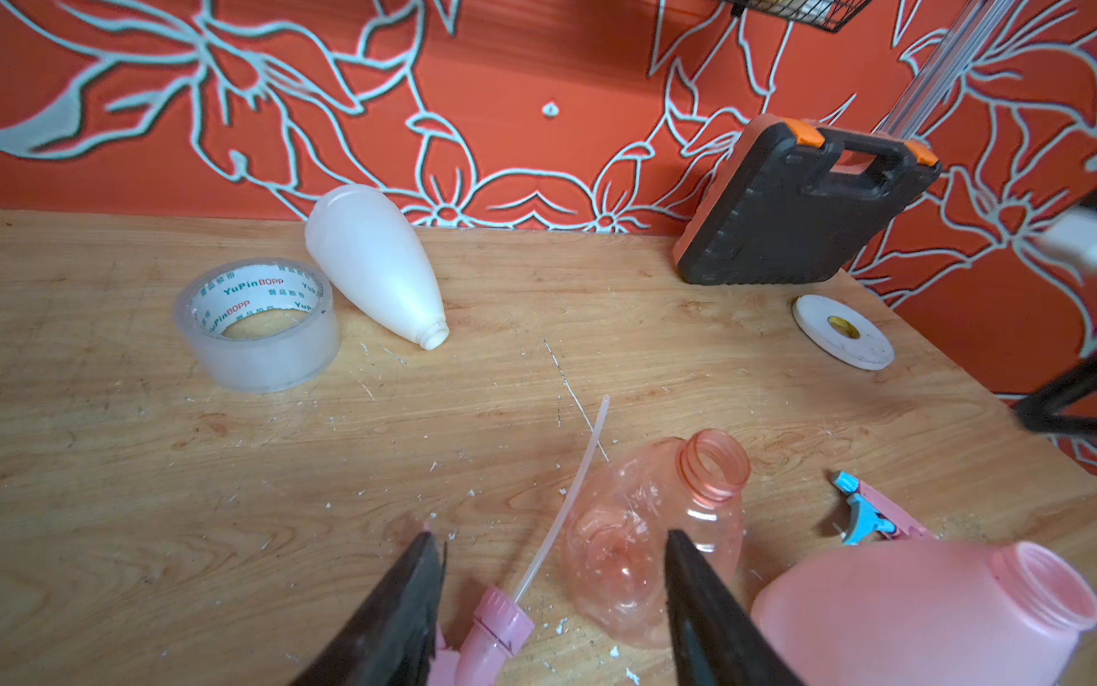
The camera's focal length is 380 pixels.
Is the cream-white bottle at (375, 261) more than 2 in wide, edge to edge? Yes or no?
yes
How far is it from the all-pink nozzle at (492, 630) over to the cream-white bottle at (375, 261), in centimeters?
Best guess: 23.2 cm.
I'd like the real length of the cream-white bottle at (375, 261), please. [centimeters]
I'd put the cream-white bottle at (375, 261) at 14.9 cm.
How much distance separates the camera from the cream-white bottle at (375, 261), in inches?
Roughly 11.1 in from the viewpoint.
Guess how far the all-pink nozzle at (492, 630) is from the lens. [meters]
Depth: 0.188 m.
